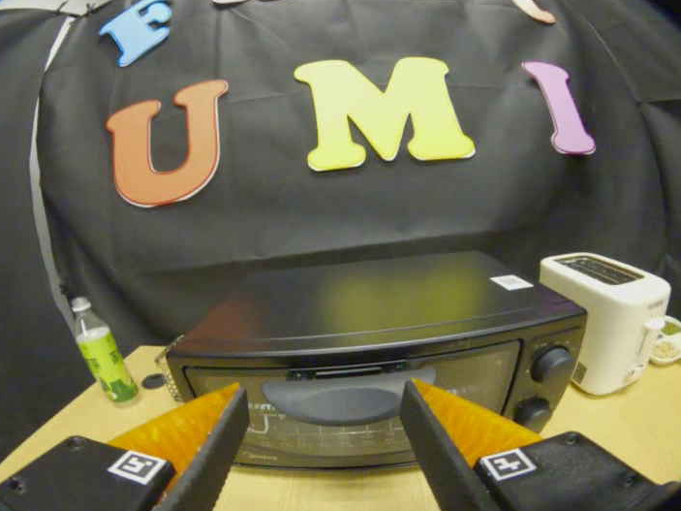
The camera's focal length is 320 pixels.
> The toaster oven @ x=376, y=338 is how far from the camera? (in cm)
19.8 centimetres
> The spot at x=119, y=81 is how far from the camera? (in cm)
55.2 centimetres
> The spot at x=188, y=320 is how far from the camera? (in cm)
60.2 centimetres
> The spot at x=139, y=278 is how far from the camera? (in cm)
58.7 centimetres
> The spot at x=315, y=484 is how far from the camera? (in cm)
23.7 centimetres
